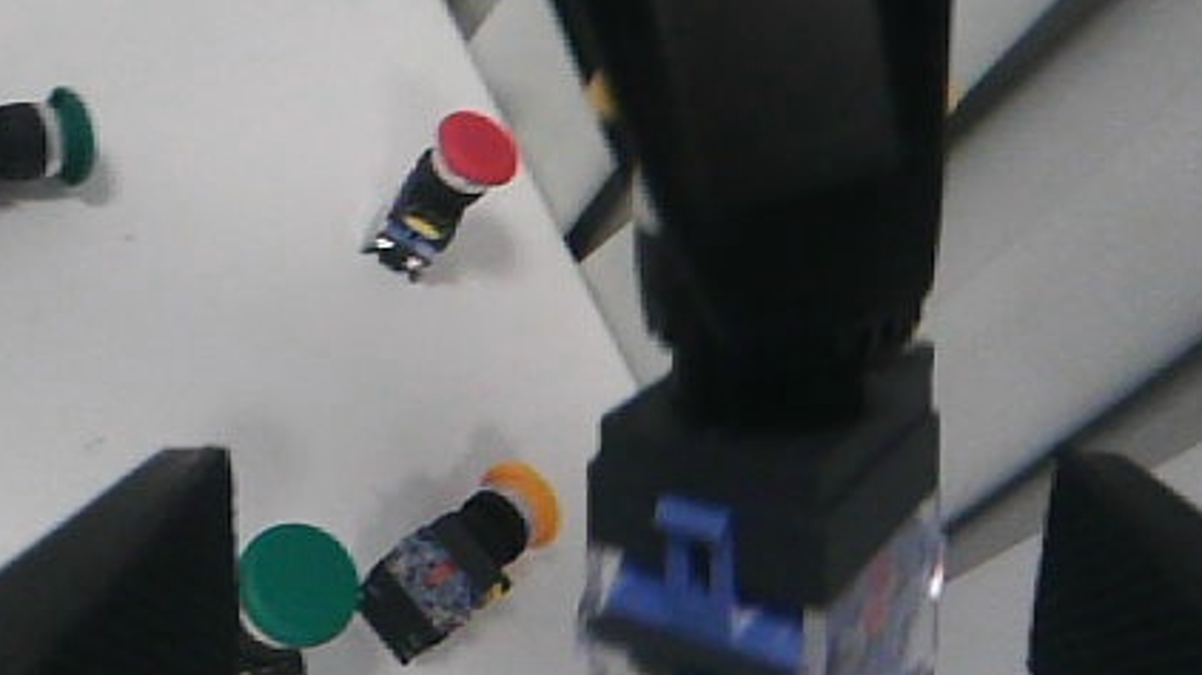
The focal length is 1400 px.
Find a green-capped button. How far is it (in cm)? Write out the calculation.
Position in the image: (297, 573)
Opposite edges: (300, 525), (300, 647)
Size in the image = 647 − 525 = 122 px
Physical size ≈ 3.7 cm
Depth = focal length × physical size ÷ size in the image = 1400 × 3.7 ÷ 122 = 42.5 cm
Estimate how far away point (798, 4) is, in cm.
12.2
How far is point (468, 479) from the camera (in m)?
0.585
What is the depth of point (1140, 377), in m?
0.493
